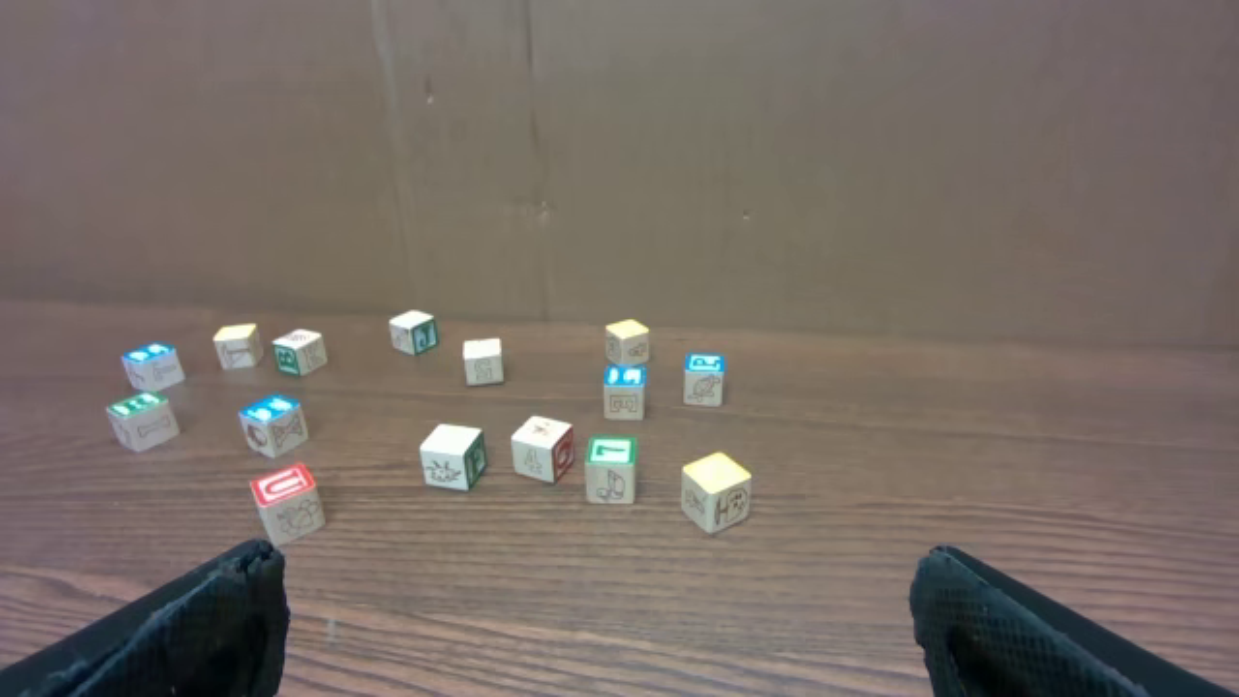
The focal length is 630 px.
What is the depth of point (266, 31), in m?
0.584
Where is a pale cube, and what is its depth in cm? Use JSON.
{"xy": [285, 490], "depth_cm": 36.3}
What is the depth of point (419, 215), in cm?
63.4
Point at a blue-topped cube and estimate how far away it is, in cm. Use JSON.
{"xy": [703, 364], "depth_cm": 48.8}
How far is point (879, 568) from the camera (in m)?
0.338
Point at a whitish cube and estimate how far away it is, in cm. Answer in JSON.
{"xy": [144, 426], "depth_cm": 45.1}
